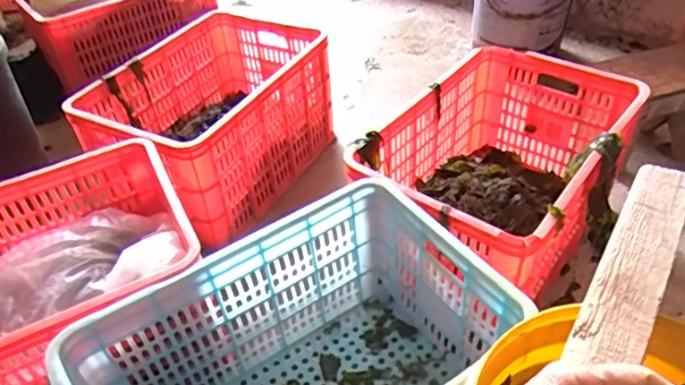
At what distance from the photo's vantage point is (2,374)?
29.38 inches

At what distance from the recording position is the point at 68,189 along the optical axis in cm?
100.4

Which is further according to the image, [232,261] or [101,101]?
[101,101]

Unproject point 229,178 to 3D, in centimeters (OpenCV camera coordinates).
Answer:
(-23.3, -2.9, 113.0)

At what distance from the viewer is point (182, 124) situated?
1.45 m

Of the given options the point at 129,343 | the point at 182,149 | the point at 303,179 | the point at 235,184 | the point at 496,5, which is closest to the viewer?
the point at 129,343

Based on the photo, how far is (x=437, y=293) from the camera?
85.2 centimetres

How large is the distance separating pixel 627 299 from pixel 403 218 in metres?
0.40

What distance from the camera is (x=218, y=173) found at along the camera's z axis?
108.8 centimetres

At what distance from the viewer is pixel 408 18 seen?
2.09 metres

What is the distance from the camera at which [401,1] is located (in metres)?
2.25

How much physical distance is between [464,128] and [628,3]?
95.7cm

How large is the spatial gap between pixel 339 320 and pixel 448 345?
0.715 feet

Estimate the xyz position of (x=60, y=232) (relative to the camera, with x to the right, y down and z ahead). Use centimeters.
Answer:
(-51.4, 7.2, 100.0)

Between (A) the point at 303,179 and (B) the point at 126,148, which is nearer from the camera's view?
(B) the point at 126,148

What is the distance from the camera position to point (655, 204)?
0.62 meters

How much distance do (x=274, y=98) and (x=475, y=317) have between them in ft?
2.18

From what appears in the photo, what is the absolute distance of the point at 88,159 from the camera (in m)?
1.00

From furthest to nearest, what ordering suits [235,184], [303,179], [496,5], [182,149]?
[496,5]
[303,179]
[235,184]
[182,149]

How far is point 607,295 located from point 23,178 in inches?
36.36

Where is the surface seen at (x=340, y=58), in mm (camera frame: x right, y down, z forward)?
(-7, -439, 1803)

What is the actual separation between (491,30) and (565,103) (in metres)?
0.61
